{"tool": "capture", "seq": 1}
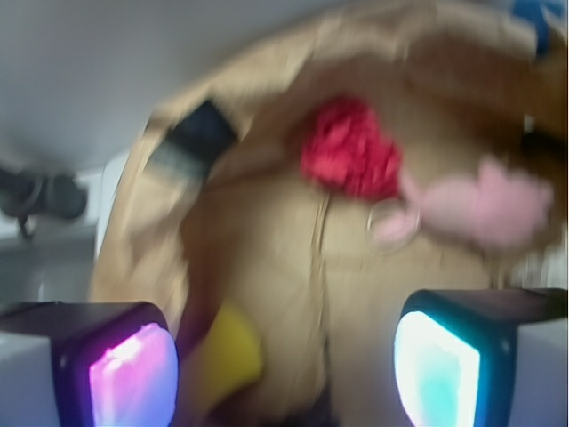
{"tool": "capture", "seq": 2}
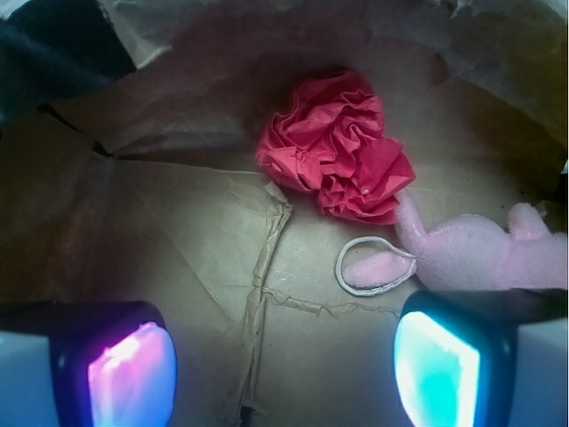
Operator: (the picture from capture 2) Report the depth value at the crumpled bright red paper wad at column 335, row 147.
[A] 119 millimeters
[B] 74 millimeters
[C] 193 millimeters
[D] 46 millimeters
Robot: A
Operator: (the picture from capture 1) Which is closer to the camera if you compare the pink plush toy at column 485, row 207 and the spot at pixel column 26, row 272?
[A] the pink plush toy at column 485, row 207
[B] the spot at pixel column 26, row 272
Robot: A
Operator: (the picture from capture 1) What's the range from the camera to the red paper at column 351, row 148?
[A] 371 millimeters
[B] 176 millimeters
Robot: B
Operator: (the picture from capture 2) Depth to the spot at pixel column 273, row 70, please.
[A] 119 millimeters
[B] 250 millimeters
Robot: A
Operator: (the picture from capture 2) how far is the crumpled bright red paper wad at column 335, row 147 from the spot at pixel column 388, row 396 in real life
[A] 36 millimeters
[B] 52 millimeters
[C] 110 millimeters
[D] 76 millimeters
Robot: C
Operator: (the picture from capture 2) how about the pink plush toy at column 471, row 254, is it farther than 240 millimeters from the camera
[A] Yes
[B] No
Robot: B
